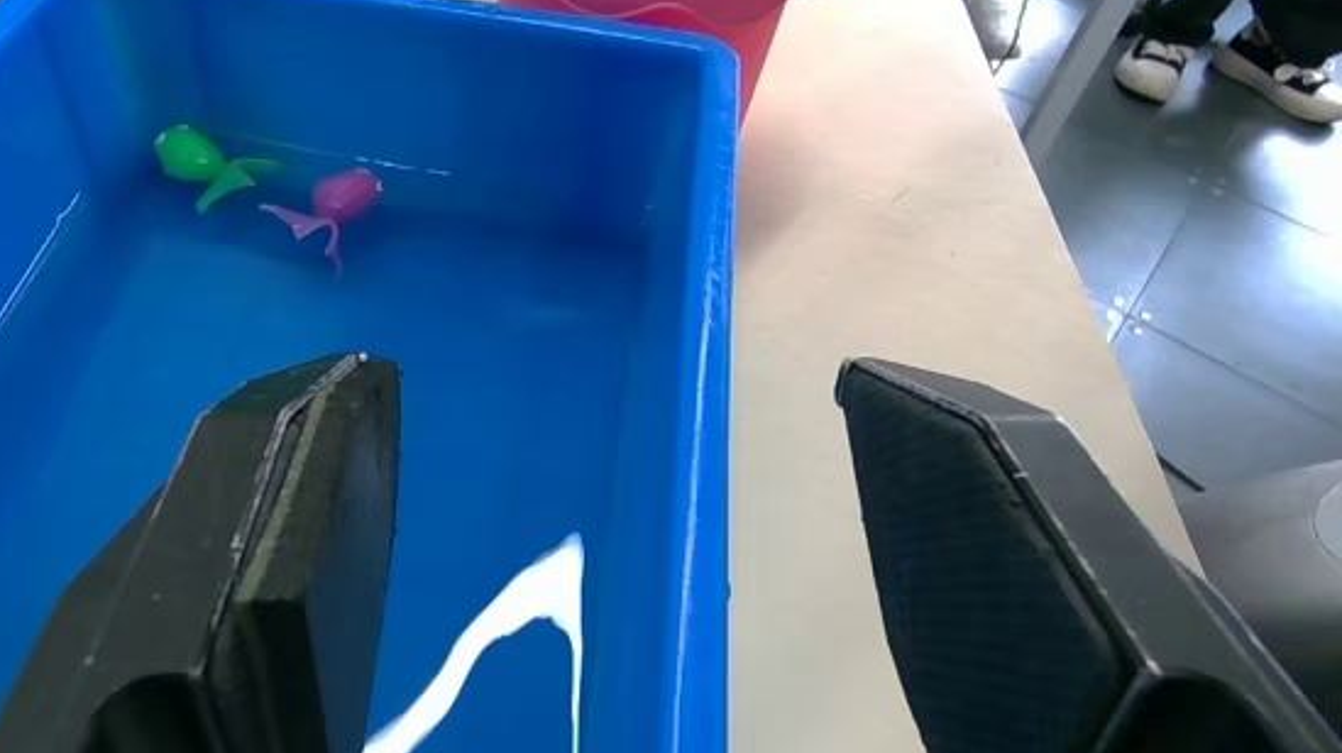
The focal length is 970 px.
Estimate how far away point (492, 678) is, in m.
0.207
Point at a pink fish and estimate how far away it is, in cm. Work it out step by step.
Pixel: (350, 194)
Edge pixels: (301, 239), (362, 169)
Size in pixels = sqrt((362 - 301)^2 + (239 - 169)^2) = 93 px
True size ≈ 2.8 cm
Depth = focal length * true size / size in pixels = 970 * 2.8 / 93 = 29.2 cm
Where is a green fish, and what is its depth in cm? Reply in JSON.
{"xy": [187, 157], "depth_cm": 28.5}
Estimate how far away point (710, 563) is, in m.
0.159
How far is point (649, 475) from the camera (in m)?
0.196
